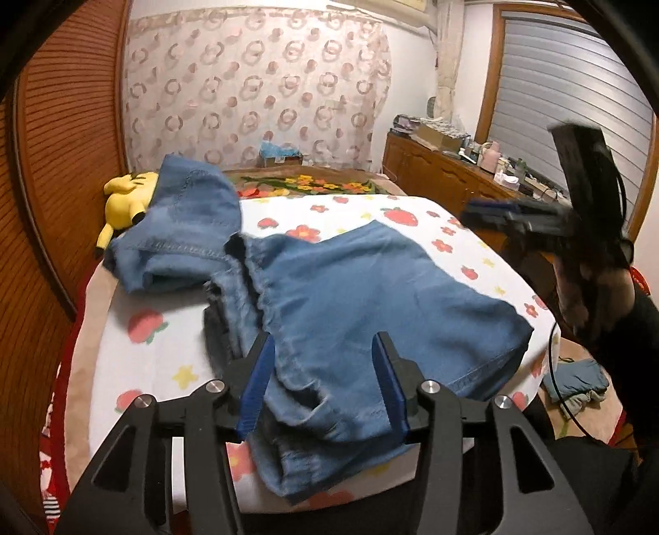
**Compared with the spot at pixel <165, 269>, is the wooden dresser located at <445, 173> farther from the camera? Answer yes or no.**
yes

**Checking: how far is the spot at pixel <183, 151> from my camera right now? Answer in a sentence.**
The scene depth at the spot at pixel <183, 151> is 1458 millimeters.

**Quick one: depth of the yellow plush toy located at <124, 198>? Answer in a sentence.**
Relative to the camera, the yellow plush toy located at <124, 198> sits at a depth of 611 millimeters.

**Distance between the flowered bed sheet located at <412, 214> and the wooden dresser located at <445, 173> please
Answer in a sentence.**
From the flowered bed sheet located at <412, 214> to the wooden dresser located at <445, 173> it is 1254 millimeters.

**Of the flowered bed sheet located at <412, 214> and the spot at pixel <149, 91>, which is a longer way from the camera? Answer in a sentence.**
Of the flowered bed sheet located at <412, 214> and the spot at pixel <149, 91>, the camera is farther from the spot at pixel <149, 91>.

**Relative to the camera, is the spot at pixel <512, 156> farther off than the spot at pixel <365, 382>? Answer yes or no.**
yes

